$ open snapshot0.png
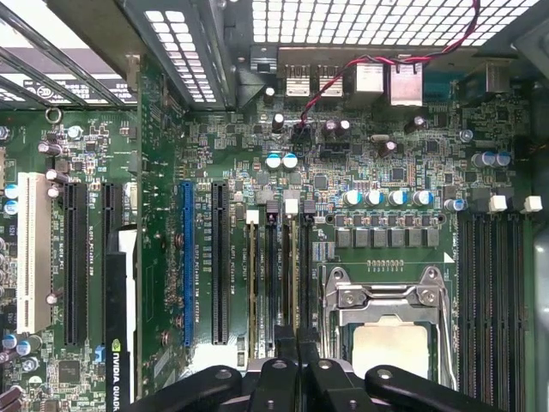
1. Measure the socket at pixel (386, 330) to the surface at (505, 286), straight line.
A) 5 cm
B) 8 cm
B) 8 cm
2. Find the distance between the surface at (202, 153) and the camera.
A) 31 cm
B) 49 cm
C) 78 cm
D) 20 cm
D) 20 cm
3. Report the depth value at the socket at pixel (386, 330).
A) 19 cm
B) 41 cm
A) 19 cm
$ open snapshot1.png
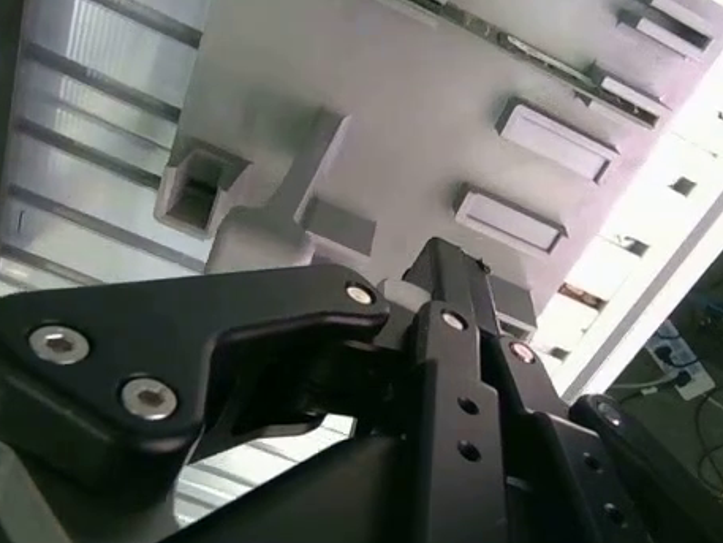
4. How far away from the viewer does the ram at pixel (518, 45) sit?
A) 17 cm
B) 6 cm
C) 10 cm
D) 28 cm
D) 28 cm
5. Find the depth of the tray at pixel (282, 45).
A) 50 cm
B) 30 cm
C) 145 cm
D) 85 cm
B) 30 cm
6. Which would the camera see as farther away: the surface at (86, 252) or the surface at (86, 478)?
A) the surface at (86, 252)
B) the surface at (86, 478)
A) the surface at (86, 252)
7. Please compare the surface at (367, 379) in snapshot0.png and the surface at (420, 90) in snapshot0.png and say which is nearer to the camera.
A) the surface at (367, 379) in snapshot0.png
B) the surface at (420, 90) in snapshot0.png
A) the surface at (367, 379) in snapshot0.png
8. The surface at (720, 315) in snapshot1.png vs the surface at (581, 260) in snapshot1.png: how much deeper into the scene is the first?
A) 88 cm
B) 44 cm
A) 88 cm
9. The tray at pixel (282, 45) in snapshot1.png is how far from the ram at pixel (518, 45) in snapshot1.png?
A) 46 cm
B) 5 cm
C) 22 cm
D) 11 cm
D) 11 cm
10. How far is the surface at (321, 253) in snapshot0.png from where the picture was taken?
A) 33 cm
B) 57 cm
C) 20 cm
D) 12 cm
C) 20 cm
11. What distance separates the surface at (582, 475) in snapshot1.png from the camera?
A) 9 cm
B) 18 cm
A) 9 cm
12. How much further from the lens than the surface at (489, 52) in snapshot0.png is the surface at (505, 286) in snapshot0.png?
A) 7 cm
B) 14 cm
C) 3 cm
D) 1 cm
C) 3 cm
